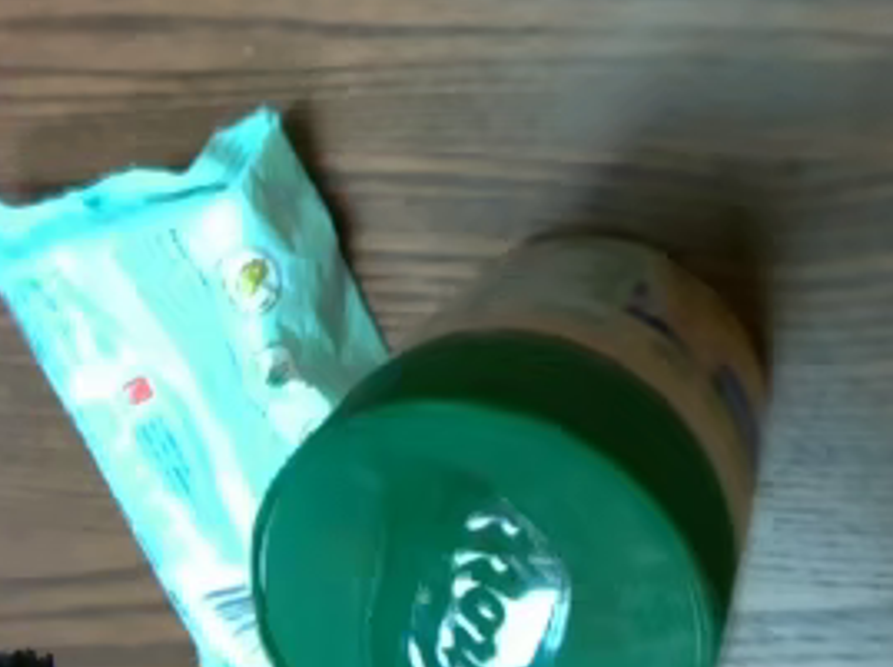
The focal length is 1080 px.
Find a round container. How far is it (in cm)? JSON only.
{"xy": [506, 509], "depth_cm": 13.4}
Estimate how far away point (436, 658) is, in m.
0.143
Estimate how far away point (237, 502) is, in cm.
22.5
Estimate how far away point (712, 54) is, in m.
0.192
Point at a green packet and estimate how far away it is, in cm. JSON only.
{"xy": [174, 280], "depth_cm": 20.4}
